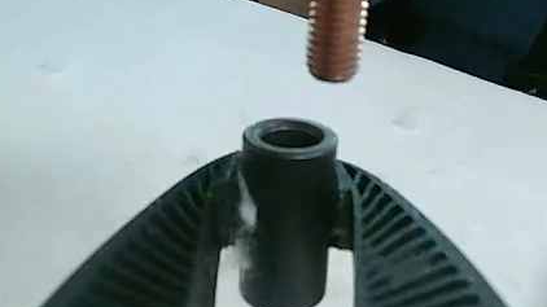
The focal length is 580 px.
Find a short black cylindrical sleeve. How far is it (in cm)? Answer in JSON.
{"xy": [289, 237], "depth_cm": 12.1}
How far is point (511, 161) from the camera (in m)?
0.384
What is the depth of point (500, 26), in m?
0.491
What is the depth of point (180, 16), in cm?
51.3
